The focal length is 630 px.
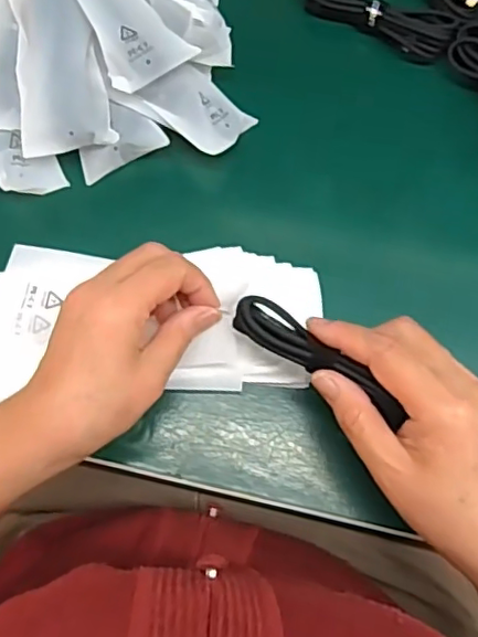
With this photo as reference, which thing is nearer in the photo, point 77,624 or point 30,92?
point 77,624

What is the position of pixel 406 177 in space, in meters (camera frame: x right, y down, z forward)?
(0.117, -0.100, 0.444)

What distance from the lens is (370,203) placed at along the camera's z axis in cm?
44.3

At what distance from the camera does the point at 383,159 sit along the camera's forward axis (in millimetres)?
449

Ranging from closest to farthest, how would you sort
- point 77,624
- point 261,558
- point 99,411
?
1. point 77,624
2. point 99,411
3. point 261,558

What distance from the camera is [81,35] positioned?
0.396m

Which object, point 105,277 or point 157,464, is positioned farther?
point 157,464

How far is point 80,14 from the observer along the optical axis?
391mm

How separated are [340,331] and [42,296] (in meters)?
0.185

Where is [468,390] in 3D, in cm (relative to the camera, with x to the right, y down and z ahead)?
(10.9, 3.3, 31.7)

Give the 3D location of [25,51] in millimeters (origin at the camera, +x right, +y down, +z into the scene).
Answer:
(-142, -178, 398)

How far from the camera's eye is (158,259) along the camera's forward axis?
0.338 meters

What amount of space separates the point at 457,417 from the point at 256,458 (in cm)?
13.5

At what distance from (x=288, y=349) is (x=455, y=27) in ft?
0.923

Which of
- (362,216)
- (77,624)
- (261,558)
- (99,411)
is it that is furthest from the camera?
(362,216)

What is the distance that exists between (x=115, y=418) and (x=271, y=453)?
0.115m

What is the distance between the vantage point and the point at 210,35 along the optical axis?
0.398 m

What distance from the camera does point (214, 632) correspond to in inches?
9.67

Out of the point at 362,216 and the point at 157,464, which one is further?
the point at 362,216

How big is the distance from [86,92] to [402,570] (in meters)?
0.391

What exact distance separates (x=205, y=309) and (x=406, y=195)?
179 millimetres

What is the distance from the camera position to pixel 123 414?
1.063 feet

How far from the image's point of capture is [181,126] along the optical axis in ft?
1.355
